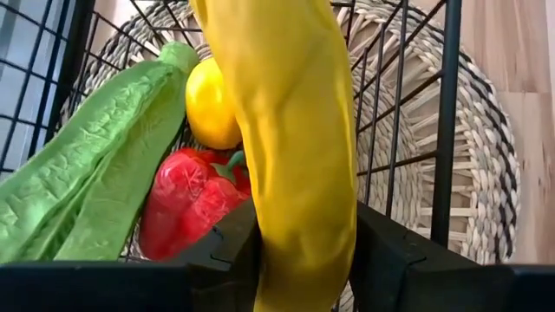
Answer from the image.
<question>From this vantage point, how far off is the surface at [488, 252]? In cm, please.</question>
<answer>19.8 centimetres</answer>
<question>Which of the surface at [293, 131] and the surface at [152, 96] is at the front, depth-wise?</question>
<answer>the surface at [293, 131]</answer>
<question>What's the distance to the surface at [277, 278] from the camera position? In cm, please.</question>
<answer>8.4 centimetres</answer>
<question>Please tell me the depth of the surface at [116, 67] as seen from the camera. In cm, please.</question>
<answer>25.3 centimetres</answer>
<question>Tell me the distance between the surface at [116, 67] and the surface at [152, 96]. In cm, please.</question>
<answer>10.8 centimetres</answer>
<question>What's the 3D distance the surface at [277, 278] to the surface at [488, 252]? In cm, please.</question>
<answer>19.1 centimetres</answer>
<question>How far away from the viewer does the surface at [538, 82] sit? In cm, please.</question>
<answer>21.2 centimetres</answer>
